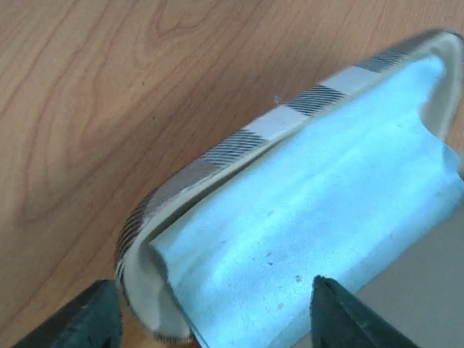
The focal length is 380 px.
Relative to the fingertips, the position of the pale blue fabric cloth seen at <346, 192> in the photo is higher.
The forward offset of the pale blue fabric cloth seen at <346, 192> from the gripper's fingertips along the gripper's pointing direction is 2 inches.
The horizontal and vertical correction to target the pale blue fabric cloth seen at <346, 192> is 2 inches to the right and 0 inches up.
